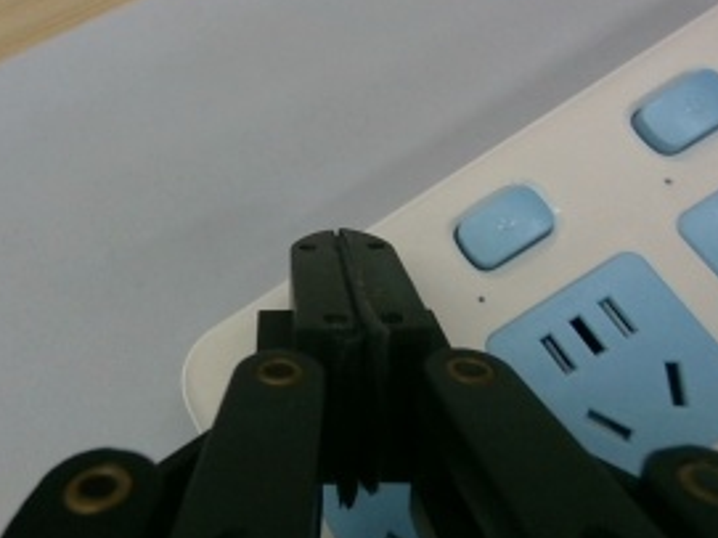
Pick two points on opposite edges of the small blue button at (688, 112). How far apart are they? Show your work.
True span ≈ 1.2 cm
Edges: (670, 83), (702, 135)
Apparent span = sqrt((702 - 670)^2 + (135 - 83)^2) = 61 px
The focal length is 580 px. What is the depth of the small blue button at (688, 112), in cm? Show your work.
Distance from the camera = focal length * true span / apparent span = 580 * 1.2 / 61 = 11.4 cm
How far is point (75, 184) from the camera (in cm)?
17.7
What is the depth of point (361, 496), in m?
0.10
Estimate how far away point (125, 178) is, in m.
0.17
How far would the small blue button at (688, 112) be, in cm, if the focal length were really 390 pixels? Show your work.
Distance from the camera = focal length * true span / apparent span = 390 * 1.2 / 61 = 7.7 cm
